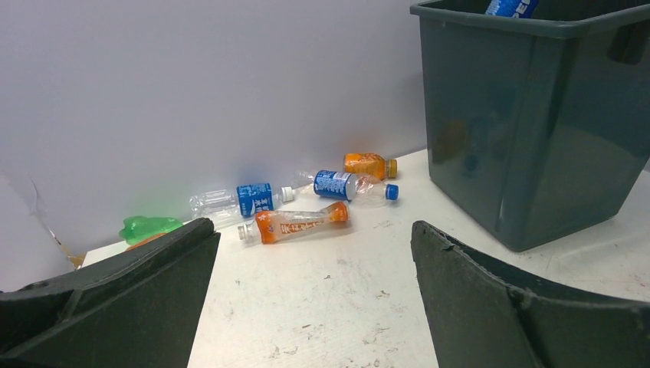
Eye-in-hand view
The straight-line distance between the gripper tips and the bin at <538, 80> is 35.1 centimeters.
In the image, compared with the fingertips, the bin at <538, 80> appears higher.
